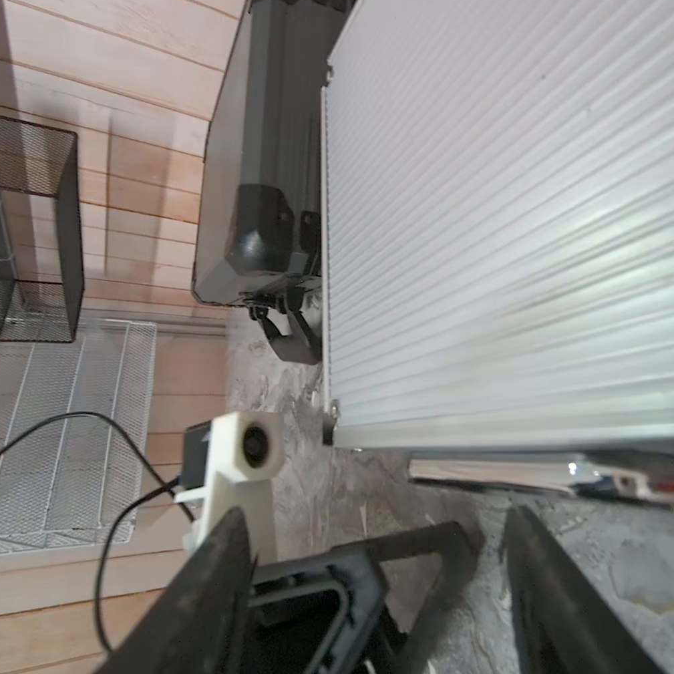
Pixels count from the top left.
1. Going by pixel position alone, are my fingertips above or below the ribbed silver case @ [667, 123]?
below
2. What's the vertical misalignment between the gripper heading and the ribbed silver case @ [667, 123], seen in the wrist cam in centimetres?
up 7.5
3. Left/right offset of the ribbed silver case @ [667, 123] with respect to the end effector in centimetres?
right 5.2
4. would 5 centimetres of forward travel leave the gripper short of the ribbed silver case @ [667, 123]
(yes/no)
no
